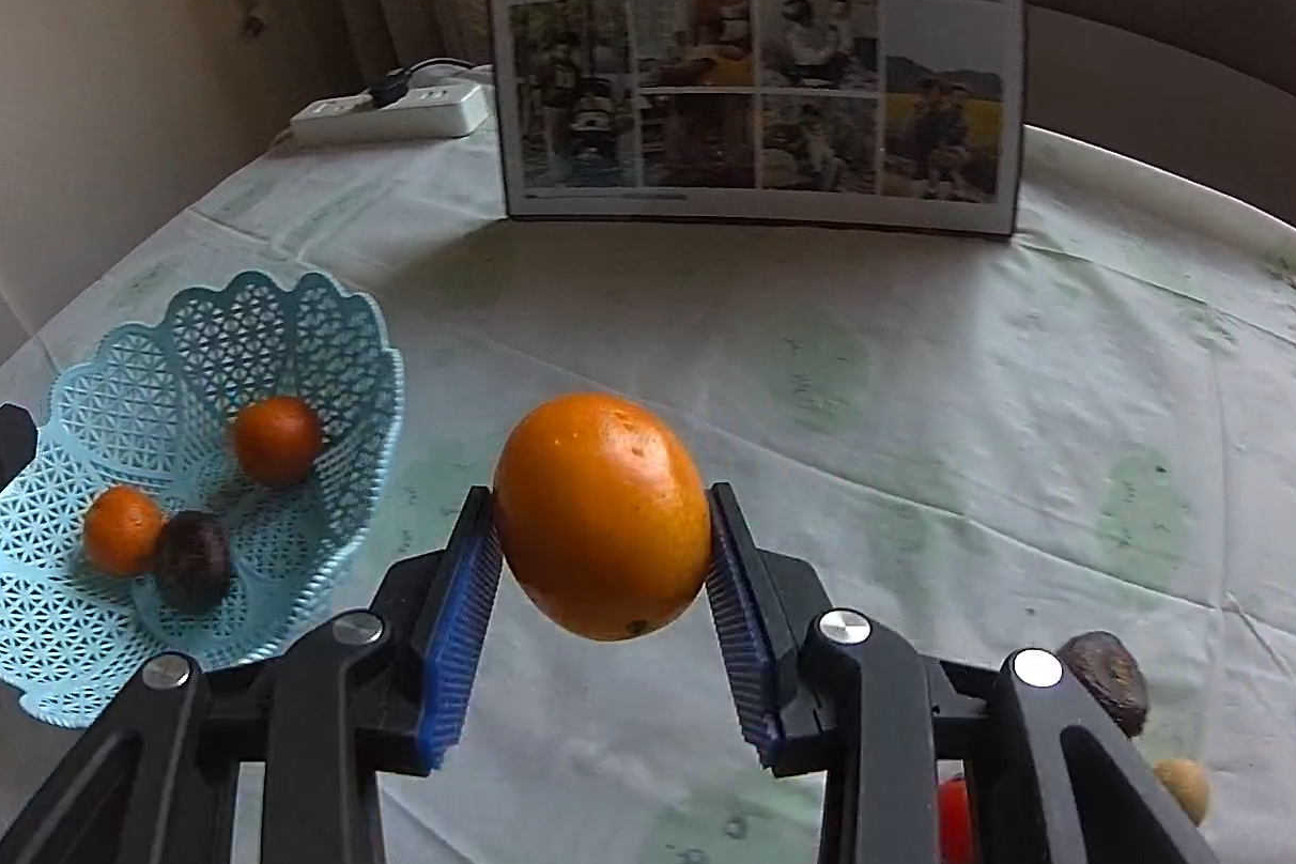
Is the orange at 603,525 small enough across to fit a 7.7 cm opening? Yes
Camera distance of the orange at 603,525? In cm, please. The camera is 9.5 cm from the orange at 603,525.
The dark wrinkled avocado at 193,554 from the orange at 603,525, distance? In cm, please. Around 19.0 cm.
